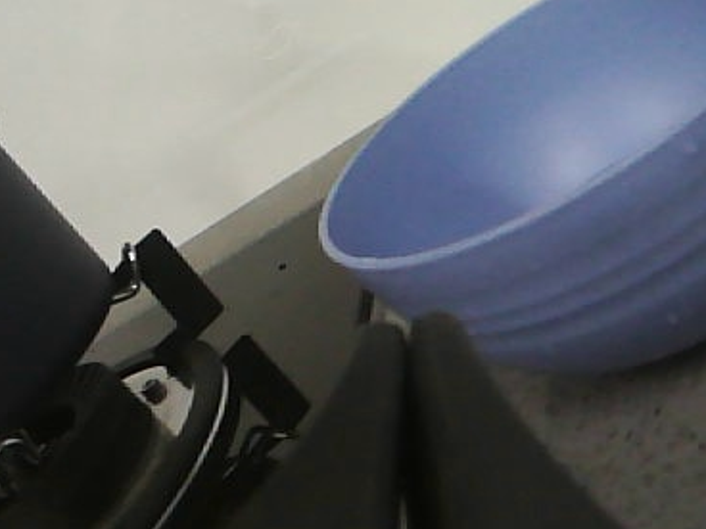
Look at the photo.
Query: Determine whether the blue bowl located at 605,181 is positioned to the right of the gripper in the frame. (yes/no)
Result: Yes
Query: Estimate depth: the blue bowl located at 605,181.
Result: 18.3 cm
